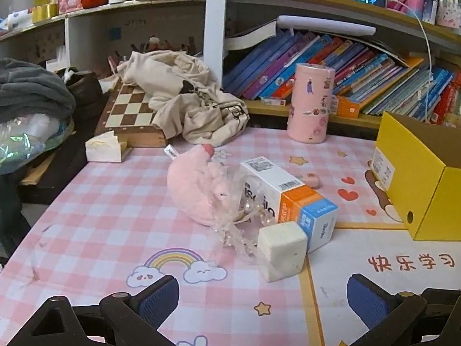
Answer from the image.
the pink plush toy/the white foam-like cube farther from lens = pink plush toy
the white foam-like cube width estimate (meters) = 0.051
